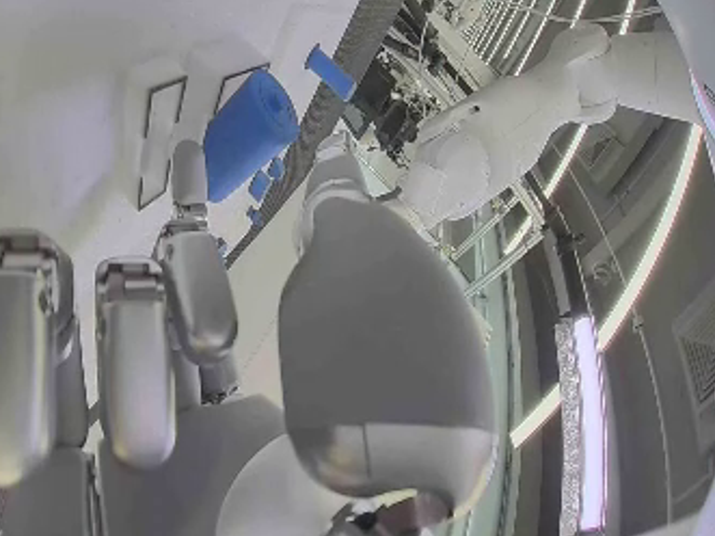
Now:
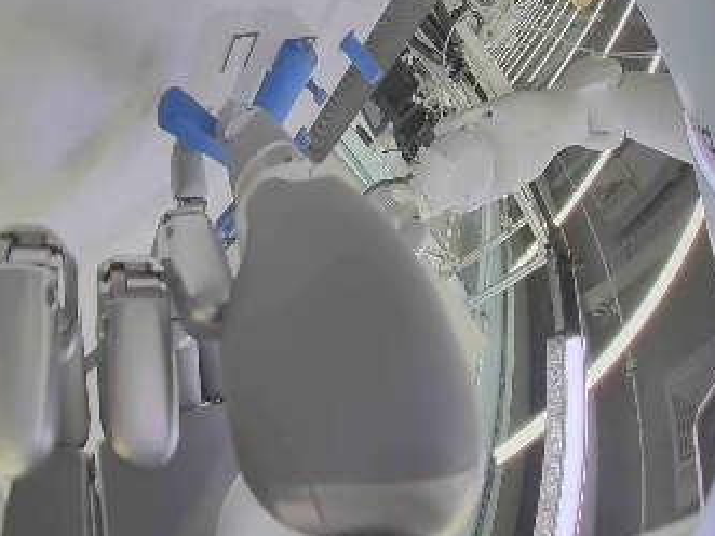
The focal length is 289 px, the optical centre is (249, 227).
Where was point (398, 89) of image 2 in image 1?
[376, 89]
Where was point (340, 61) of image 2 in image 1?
[307, 81]
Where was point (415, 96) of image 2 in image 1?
[394, 92]
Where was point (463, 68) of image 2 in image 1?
[440, 59]
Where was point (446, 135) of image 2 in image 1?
[432, 139]
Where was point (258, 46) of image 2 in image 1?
[193, 93]
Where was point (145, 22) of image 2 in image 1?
[28, 107]
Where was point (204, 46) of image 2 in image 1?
[121, 109]
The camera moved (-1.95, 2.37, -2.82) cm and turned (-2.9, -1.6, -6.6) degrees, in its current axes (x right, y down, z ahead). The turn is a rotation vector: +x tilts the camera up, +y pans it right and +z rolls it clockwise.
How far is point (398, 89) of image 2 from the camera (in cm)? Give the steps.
In image 1: (376, 89)
Lens distortion: too large to triangulate
Depth ≈ 160.3 cm
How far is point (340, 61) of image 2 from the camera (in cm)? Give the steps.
In image 1: (307, 81)
Lens distortion: too large to triangulate
Depth ≈ 28.2 cm
